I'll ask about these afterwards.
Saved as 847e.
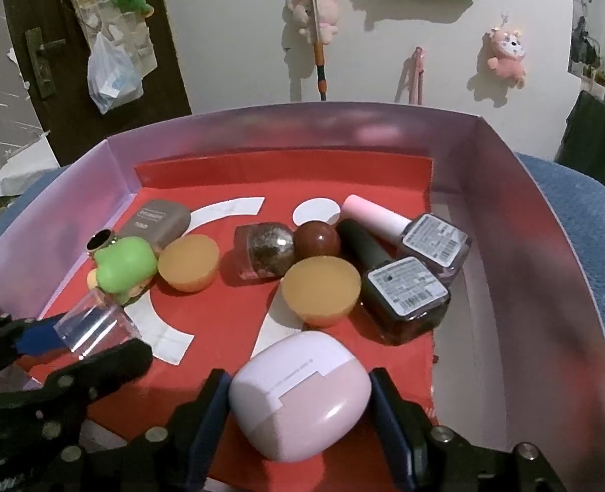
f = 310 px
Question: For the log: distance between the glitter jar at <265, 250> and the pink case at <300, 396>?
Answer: They're about 85 millimeters apart.

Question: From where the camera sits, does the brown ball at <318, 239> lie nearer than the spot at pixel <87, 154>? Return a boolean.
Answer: True

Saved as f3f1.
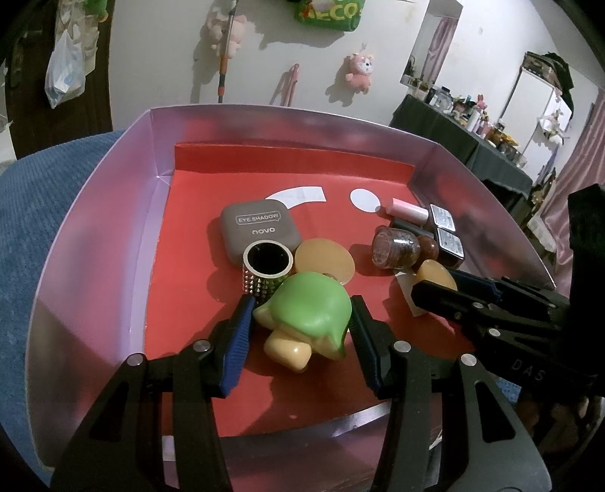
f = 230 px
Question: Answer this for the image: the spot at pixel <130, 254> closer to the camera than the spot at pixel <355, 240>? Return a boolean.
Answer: True

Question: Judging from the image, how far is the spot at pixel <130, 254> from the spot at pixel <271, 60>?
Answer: Roughly 1276 millimeters in a straight line.

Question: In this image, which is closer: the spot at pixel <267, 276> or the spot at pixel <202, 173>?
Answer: The spot at pixel <267, 276> is closest.

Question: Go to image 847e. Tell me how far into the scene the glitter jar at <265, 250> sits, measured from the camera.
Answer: Its depth is about 162 millimeters.

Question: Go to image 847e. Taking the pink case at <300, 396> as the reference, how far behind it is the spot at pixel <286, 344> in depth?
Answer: 20 millimeters, approximately.

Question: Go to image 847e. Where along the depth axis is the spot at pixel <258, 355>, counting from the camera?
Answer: Around 113 millimeters.

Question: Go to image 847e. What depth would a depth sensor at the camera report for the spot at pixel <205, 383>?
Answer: The depth is 98 millimeters.

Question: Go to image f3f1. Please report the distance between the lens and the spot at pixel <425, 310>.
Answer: Its depth is about 150 millimeters.

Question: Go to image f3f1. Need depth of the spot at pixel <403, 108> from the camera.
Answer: Looks like 1270 millimeters.

